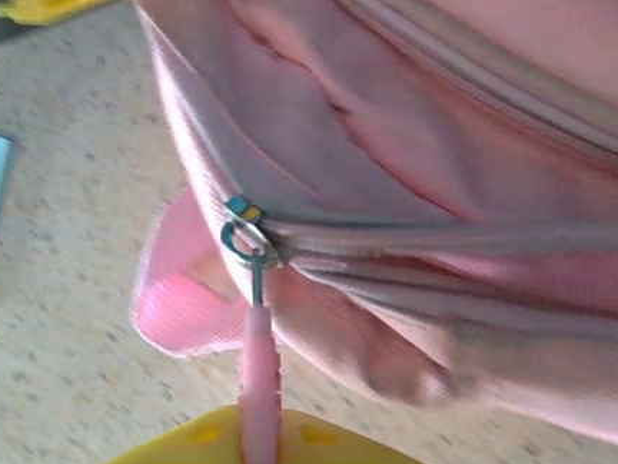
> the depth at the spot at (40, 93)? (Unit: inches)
Approximately 8.2 inches.
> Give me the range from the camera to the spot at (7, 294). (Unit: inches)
That's 8.1 inches.
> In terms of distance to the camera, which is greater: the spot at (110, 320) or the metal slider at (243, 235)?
That's the spot at (110, 320).
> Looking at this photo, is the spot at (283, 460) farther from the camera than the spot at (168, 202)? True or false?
False.
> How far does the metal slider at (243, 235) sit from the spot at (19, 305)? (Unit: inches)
Roughly 5.7 inches.
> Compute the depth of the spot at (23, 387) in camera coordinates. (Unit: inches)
Roughly 7.9 inches.
